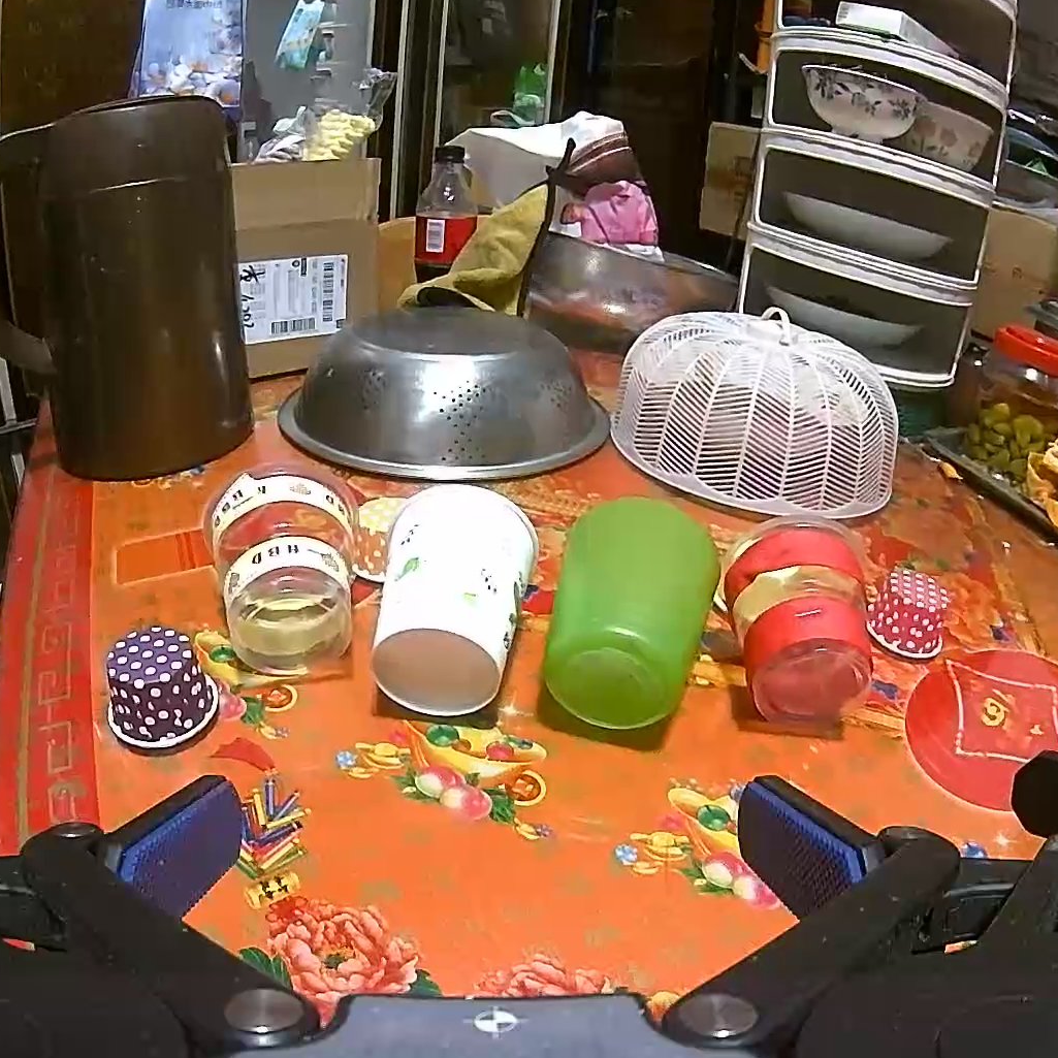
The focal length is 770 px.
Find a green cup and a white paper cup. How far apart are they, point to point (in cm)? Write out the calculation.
Green cup: at (629, 614), depth ≈ 29.3 cm
White paper cup: at (453, 614), depth ≈ 28.9 cm
Offset across the image ≈ 6.7 cm
Depth offset = 29.3 − 28.9 = 0.4 cm
Straight-line distance = √(offset across the image² + depth offset²) = √(6.7² + 0.4²) = 6.7 cm
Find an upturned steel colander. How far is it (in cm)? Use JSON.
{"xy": [448, 392], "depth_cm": 50.4}
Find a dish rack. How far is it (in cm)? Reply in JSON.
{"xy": [882, 155], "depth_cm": 49.0}
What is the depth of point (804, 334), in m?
0.54
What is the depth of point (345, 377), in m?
0.52
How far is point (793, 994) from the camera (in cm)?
6.1
